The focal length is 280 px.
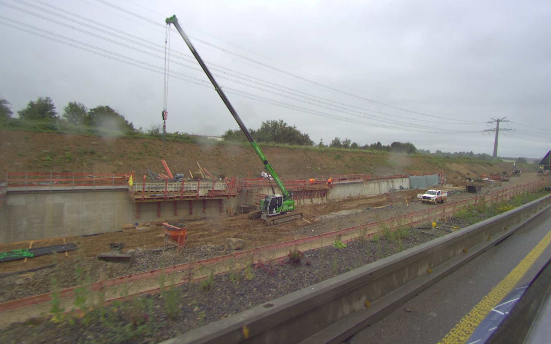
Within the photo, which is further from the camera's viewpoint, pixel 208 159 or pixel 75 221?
pixel 208 159

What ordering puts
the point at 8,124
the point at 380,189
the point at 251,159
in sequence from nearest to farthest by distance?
the point at 8,124 < the point at 251,159 < the point at 380,189

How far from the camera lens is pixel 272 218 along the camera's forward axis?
27181 mm

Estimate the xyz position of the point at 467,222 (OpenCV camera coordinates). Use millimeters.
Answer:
(5694, 1494, 8268)

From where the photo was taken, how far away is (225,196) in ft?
107

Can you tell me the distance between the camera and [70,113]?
203 ft

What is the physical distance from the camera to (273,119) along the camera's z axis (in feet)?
257

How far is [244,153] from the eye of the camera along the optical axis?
152ft

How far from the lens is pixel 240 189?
120 feet

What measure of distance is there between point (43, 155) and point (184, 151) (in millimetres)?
15783

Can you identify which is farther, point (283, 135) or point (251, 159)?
point (283, 135)

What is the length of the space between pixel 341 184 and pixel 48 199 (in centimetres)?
4025

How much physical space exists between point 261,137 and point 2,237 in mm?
46005

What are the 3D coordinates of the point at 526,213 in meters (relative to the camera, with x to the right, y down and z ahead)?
(7.27, 1.24, 8.13)

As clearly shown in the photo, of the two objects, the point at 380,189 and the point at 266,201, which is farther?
the point at 380,189

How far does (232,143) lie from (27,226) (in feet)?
94.7

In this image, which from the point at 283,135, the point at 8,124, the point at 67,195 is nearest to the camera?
the point at 67,195

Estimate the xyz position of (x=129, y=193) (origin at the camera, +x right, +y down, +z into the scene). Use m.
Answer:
(-13.84, 2.27, 27.77)

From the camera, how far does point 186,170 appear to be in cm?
3631

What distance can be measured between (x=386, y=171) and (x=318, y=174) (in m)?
23.6

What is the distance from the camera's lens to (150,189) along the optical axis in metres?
29.4

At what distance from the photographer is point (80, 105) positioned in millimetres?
64940

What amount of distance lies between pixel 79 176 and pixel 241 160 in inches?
845
